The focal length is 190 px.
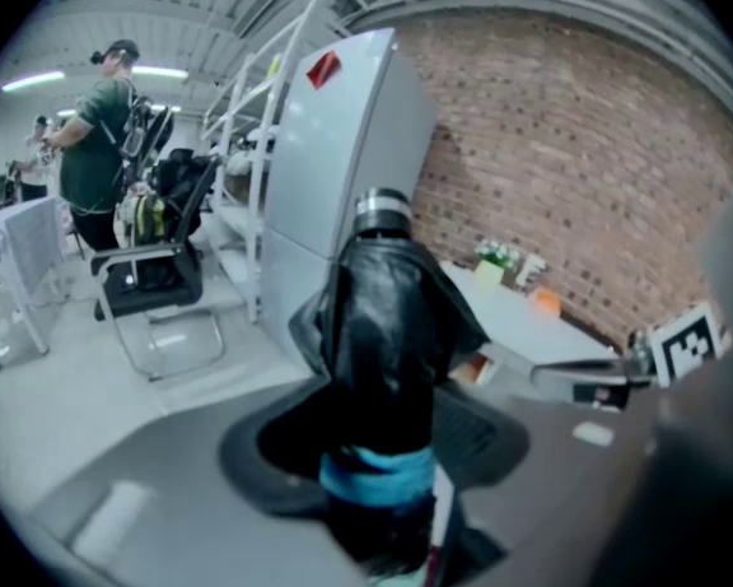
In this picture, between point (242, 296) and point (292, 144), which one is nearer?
point (292, 144)

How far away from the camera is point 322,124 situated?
20.53 inches

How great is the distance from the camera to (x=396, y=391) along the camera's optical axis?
78mm

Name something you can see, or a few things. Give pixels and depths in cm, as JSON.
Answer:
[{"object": "umbrella", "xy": [390, 339], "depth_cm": 8.1}]

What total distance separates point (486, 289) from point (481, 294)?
0.331 feet

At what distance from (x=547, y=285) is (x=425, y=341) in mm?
1017

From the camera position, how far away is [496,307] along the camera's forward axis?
0.530 meters

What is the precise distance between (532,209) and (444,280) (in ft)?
3.202

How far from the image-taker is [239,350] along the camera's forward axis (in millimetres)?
971

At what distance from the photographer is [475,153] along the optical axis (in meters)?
0.730

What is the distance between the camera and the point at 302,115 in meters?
0.563

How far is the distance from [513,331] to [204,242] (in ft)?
9.016

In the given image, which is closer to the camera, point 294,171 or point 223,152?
point 294,171

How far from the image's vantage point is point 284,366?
3.216 feet

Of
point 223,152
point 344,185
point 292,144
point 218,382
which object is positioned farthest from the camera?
point 223,152

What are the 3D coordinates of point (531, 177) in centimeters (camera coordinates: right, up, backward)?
(74.7, 51.8, -61.5)

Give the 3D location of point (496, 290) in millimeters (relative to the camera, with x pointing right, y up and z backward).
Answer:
(529, 5, -689)

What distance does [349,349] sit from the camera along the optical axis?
85mm
